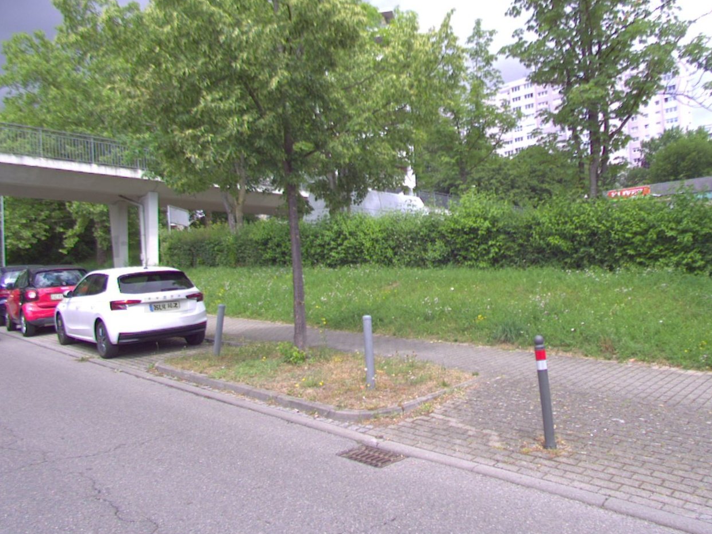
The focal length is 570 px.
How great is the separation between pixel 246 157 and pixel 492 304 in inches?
204

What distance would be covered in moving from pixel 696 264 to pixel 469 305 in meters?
4.20

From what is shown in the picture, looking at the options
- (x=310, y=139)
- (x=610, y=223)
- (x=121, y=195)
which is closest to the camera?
(x=310, y=139)

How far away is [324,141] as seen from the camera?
7838 millimetres

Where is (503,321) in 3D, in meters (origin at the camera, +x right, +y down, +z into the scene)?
(2.40, 0.86, 9.10)

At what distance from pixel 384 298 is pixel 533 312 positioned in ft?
12.3

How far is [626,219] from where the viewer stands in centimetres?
1065

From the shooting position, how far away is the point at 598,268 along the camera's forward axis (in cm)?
1093

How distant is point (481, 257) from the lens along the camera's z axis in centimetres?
1333

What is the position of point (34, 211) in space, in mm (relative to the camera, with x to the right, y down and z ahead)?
(-20954, -3556, 40022)

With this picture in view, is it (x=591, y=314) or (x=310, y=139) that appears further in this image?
(x=591, y=314)

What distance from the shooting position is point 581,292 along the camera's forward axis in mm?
9916

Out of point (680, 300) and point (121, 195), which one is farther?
point (121, 195)

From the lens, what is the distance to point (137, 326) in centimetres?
974

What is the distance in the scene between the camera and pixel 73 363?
985 centimetres

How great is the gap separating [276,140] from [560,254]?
6.95m

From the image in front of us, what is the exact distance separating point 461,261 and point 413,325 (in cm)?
389

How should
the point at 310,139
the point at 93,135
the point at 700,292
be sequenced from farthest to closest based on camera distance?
the point at 93,135 > the point at 700,292 > the point at 310,139

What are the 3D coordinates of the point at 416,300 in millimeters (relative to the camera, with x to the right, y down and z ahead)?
(1190, 639, 11045)

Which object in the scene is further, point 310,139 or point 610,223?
point 610,223

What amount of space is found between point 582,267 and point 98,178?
2200cm

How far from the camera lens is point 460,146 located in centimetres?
1451

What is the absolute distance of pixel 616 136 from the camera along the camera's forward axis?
12.3 metres
